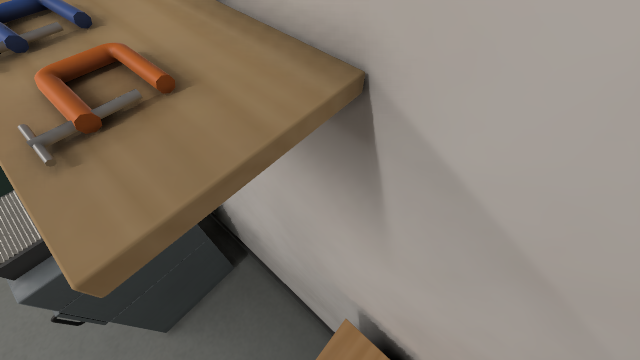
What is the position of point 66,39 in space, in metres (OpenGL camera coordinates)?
(-0.192, 0.106, -0.197)

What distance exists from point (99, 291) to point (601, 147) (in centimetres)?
22.8

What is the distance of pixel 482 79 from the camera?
135mm

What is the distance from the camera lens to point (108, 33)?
20.3 cm

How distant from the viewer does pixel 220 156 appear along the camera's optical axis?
133 millimetres

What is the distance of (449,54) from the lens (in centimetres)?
13.8

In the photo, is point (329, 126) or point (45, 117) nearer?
point (45, 117)

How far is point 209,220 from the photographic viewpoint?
166.4 cm

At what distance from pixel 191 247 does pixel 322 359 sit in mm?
758

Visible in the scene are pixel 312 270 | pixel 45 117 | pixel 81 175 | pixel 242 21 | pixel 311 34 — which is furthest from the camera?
pixel 312 270

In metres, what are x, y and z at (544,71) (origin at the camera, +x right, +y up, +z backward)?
(0.100, 0.048, -0.116)

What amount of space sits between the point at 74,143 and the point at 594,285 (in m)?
0.32

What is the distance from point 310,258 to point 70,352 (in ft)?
4.85

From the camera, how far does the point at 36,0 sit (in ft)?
0.70

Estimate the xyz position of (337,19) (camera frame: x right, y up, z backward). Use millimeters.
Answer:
(11, 105, -170)

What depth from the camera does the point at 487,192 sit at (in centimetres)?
17.6

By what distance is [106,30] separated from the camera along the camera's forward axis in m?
0.20

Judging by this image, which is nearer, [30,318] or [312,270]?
[312,270]

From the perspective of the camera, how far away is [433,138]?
0.18 metres

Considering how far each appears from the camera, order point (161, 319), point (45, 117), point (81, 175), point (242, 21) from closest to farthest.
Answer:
point (81, 175) → point (45, 117) → point (242, 21) → point (161, 319)

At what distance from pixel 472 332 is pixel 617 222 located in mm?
245

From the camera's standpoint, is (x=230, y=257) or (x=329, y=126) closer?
(x=329, y=126)

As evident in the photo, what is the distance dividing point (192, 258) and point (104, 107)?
3.729 ft
